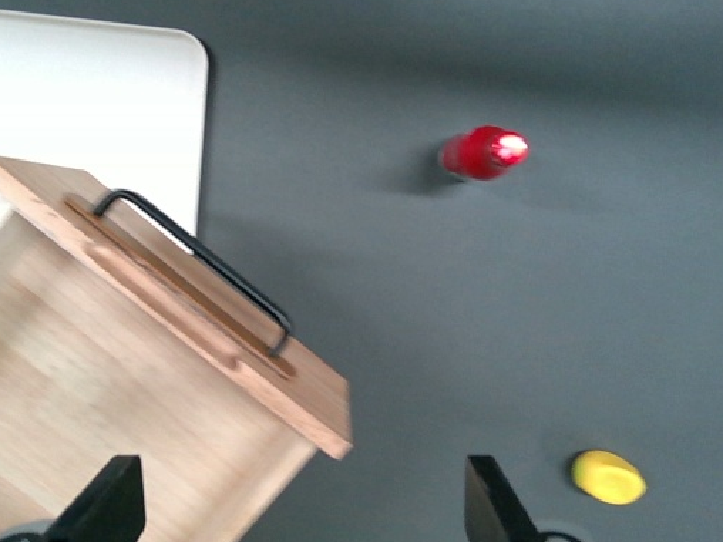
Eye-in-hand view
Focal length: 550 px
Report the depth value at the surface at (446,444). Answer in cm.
about 70.0 cm

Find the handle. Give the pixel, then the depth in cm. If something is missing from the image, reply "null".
(212,262), 38.3 cm

